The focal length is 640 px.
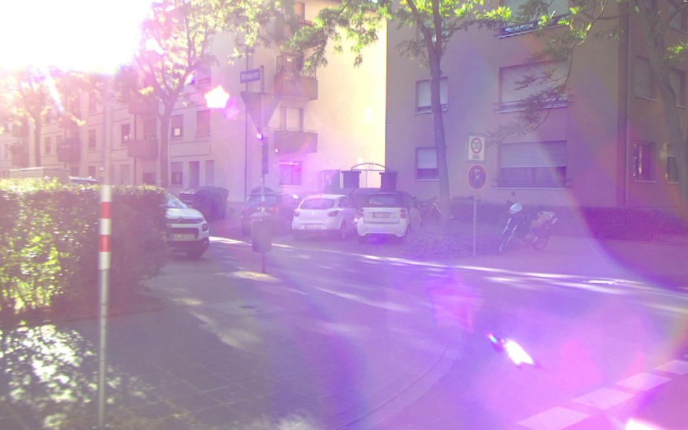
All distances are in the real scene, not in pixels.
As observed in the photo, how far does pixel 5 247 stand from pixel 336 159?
1205 inches

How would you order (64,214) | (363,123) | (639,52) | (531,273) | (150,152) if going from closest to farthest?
(64,214), (531,273), (639,52), (363,123), (150,152)

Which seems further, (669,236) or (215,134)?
(215,134)

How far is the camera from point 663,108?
23.8 meters

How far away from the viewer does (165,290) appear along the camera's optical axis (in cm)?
858

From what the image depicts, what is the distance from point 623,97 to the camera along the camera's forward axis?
21.7m

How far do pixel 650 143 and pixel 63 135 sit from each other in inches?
1840

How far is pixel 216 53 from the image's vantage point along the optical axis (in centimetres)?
3534

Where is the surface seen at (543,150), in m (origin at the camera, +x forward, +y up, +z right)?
(24.05, 2.34, 7.40)

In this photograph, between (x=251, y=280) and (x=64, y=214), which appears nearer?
(x=64, y=214)

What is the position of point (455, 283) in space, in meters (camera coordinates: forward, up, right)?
(10.35, -1.04, 1.77)

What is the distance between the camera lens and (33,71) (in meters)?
46.1

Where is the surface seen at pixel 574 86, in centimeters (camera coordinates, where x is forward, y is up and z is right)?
(2284, 440, 815)

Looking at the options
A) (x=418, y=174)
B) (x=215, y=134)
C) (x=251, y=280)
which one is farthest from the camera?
(x=215, y=134)

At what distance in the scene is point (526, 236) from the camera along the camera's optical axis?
644 inches

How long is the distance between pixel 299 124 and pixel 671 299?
89.7 feet

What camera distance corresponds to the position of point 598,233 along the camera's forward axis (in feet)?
64.6

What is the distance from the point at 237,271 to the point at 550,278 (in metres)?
5.38

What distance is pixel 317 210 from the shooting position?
20.1 metres

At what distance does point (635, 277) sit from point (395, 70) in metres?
19.7

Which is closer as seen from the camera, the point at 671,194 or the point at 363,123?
the point at 671,194

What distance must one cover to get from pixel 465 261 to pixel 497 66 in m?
12.9

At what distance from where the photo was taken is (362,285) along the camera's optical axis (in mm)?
9697
